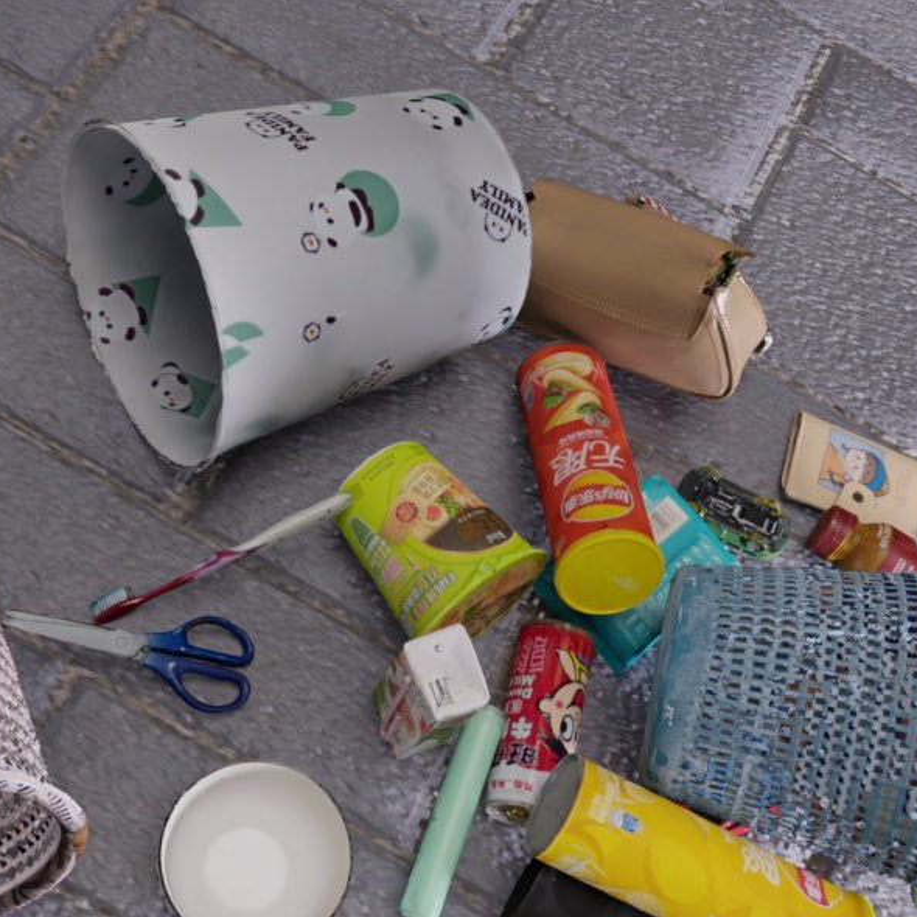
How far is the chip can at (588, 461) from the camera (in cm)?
99.0
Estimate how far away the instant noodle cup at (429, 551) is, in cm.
96.6
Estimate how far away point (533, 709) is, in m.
0.930
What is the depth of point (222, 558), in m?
0.931
